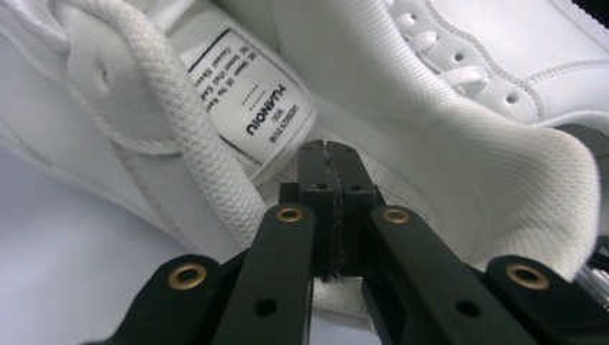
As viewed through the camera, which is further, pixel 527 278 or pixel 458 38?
pixel 458 38

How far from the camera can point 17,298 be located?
0.115m

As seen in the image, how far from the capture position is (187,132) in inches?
3.30

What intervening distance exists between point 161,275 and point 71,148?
9.4 centimetres

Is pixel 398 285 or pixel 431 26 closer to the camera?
pixel 398 285

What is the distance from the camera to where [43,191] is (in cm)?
13.5

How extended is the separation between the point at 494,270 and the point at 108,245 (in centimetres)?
14.3

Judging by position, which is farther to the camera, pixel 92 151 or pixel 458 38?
pixel 458 38

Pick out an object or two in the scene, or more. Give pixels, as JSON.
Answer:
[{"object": "tongue label", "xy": [256, 101]}, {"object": "thick lace", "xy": [178, 108]}]

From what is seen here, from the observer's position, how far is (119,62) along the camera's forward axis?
80 millimetres

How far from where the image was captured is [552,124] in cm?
13.6

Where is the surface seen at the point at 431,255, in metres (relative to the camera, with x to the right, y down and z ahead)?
(0.027, 0.017, 0.064)

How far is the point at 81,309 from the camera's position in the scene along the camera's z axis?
120 millimetres

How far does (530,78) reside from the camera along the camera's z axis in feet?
0.449

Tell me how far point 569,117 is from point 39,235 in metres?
0.231

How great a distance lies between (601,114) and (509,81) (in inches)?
1.70

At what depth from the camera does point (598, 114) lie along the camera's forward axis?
13.7 cm

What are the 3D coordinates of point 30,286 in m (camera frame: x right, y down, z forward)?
(-0.104, 0.044, 0.118)
